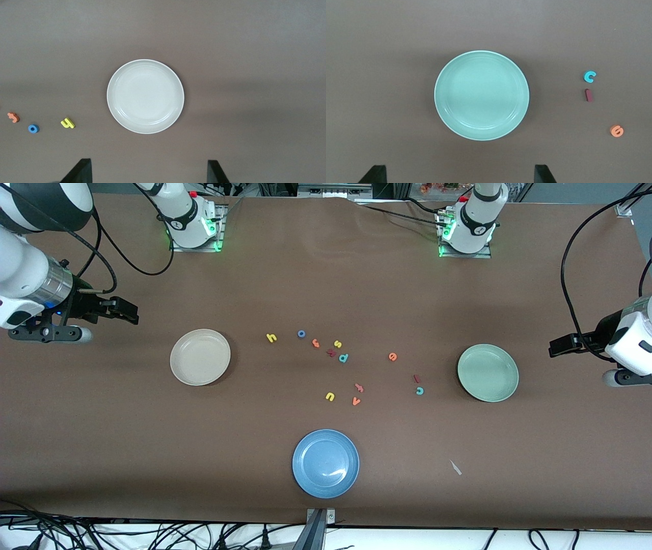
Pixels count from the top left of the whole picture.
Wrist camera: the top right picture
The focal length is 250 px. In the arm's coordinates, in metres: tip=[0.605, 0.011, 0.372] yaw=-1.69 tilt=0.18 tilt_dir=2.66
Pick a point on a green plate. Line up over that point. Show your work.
Green plate: pixel (481, 95)
Spot straight below the gripper: (483, 60)
Gap right in the image ≈ -0.005 m
Gap up in the image ≈ -0.078 m
Image right, in the arm's axes = (cos(yaw), sin(yaw)) = (cos(-1.69), sin(-1.69)) = (-0.119, -0.993)
Image up, in the arm's axes = (-sin(yaw), cos(yaw)) = (0.993, -0.119)
Move = gap right · image right + gap up · image up = -0.005 · (-0.119, -0.993) + (-0.078) · (0.993, -0.119) = (-0.077, 0.014) m
New position = tip + move = (0.605, 0.011) + (-0.077, 0.014) = (0.528, 0.025) m
Distance to move = √((-0.077)² + 0.014²) = 0.078 m
Lined up already (within 0.02 m)? 0.078 ≥ 0.02, so no
